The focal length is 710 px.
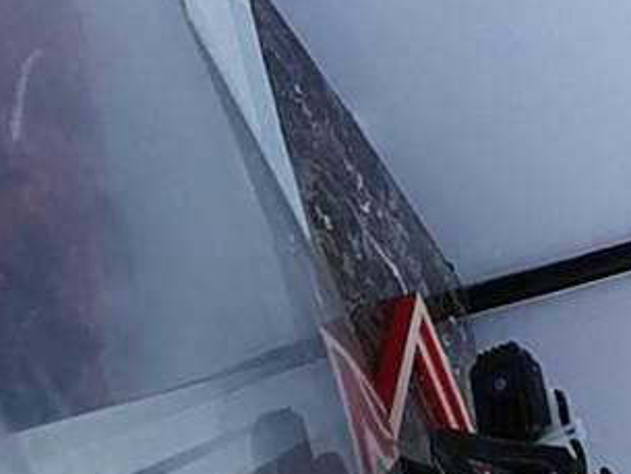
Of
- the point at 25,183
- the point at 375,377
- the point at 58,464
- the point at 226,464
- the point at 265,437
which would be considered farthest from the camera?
the point at 375,377

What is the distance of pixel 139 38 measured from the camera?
33.5cm

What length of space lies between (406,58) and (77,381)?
502 millimetres

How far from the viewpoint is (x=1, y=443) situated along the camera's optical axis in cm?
18.8

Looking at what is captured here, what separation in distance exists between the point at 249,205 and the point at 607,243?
69.2 cm

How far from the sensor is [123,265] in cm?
27.1

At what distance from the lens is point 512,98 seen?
2.291ft

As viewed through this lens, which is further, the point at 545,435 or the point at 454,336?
the point at 454,336

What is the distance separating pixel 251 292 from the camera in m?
0.36

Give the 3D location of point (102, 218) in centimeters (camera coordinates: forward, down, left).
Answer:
(26.9, -0.8, 8.3)

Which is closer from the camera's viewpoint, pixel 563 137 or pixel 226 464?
pixel 226 464

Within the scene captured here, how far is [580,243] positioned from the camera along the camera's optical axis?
36.22 inches

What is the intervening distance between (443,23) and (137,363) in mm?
468

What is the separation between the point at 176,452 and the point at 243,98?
0.24 meters

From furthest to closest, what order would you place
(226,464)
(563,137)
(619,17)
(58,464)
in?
(563,137) → (619,17) → (226,464) → (58,464)

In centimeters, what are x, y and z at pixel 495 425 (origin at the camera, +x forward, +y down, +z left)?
(35.3, 9.7, -9.4)

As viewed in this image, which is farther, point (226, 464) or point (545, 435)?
point (545, 435)

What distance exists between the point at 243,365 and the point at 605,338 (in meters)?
0.72

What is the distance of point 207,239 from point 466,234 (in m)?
0.60

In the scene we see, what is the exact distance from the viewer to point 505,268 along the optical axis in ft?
3.14

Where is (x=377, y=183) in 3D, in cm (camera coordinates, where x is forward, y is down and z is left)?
(67.9, -5.2, -5.9)

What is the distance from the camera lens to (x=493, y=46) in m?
0.64

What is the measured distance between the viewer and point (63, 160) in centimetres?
25.6
